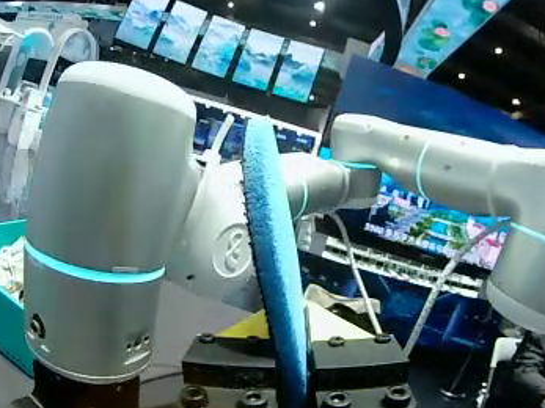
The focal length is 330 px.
Along the viewing direction, how far away is the spot at (486,341)? I need it in centimeters. Round it. Don't use digits.

two hundred ten centimetres

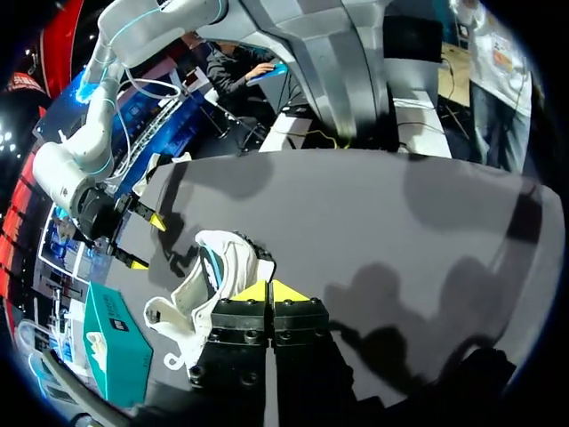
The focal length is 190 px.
Along the viewing direction, how far away is the spot at (272,210)? I need it in centimeters. Round it. Don't use digits.

thirty-six centimetres

